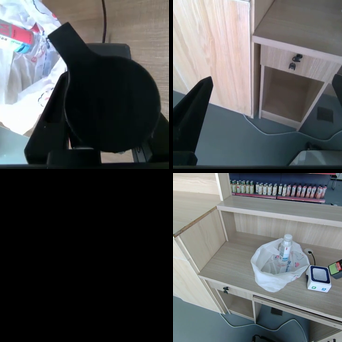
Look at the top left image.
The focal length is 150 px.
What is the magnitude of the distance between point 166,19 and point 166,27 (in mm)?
13

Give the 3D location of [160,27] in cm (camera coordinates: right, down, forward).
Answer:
(12.4, -9.3, 25.1)

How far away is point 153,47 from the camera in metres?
0.254

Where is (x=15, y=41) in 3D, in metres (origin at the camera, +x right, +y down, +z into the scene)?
(-0.142, -0.089, 0.310)

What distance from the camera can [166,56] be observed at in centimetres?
24.3

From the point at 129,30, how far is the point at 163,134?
0.238 m

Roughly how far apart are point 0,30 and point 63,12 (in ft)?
0.499

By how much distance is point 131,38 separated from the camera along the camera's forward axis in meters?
0.273

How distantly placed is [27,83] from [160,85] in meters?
0.316

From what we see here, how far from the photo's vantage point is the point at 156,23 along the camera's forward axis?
254mm

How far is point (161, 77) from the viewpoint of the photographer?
0.802ft

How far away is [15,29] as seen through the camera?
304 mm

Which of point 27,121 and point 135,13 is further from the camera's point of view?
point 27,121

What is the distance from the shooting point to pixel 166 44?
244 millimetres

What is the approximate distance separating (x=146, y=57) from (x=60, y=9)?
237 millimetres

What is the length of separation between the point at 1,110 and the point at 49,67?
0.149 metres

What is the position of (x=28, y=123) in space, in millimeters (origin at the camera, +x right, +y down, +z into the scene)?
(-130, 91, 353)

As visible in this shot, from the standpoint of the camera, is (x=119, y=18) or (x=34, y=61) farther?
(x=34, y=61)

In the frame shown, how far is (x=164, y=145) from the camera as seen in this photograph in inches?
2.86

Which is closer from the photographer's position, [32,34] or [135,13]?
[135,13]

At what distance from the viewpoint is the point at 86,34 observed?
32.1cm
